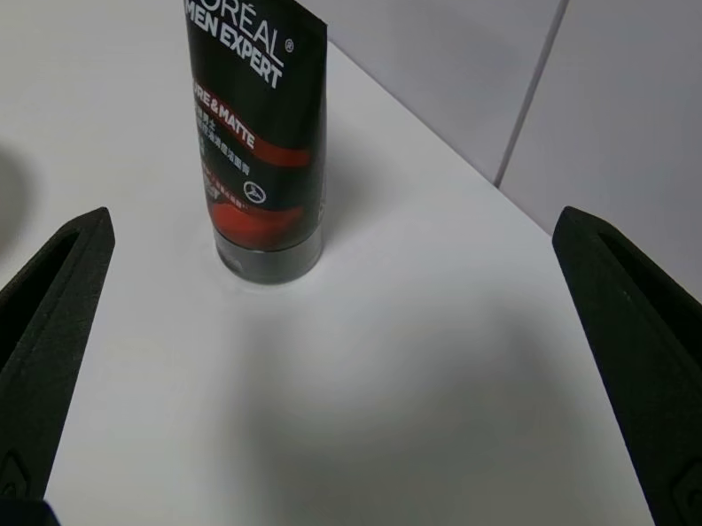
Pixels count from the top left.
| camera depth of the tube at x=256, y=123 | 0.175 metres. |
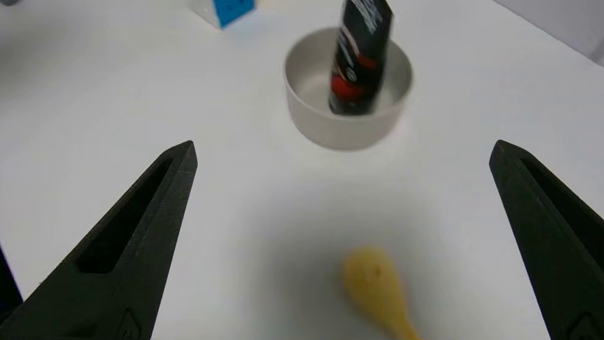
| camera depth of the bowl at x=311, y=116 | 0.327 metres. |
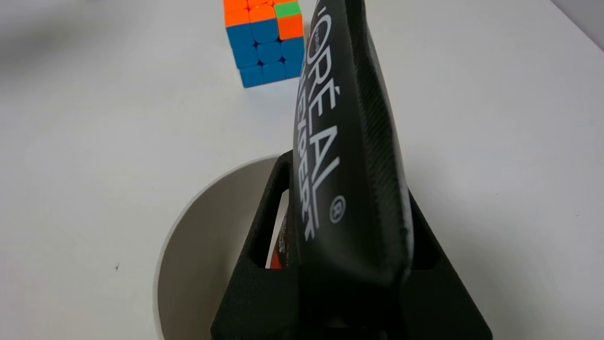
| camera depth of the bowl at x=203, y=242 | 0.166 metres. |
